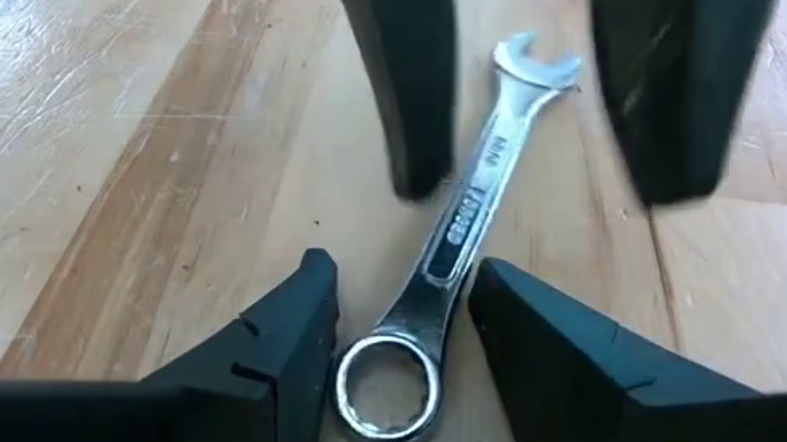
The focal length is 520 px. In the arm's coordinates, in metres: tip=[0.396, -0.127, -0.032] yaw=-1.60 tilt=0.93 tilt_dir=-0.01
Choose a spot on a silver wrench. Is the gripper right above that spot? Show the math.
Silver wrench: pixel (462, 228)
Spot straight below the gripper: (410, 284)
Offset right in the image ≈ 0.012 m
Offset up in the image ≈ 0.011 m
Image right, in the arm's axes = (cos(yaw), sin(yaw)) = (cos(-1.60), sin(-1.60)) = (-0.029, -1.000)
Image up, in the arm's axes = (-sin(yaw), cos(yaw)) = (1.000, -0.029)
Move = offset right × image right + offset up × image up = 0.012 × (-0.029, -1.000) + 0.011 × (1.000, -0.029) = (0.011, -0.012) m
New position = tip + move = (0.396, -0.127) + (0.011, -0.012) = (0.407, -0.139) m
Distance to move = √(0.011² + (-0.012)²) = 0.016 m
Lined up (within 0.02 m)? 0.016 < 0.02, so yes
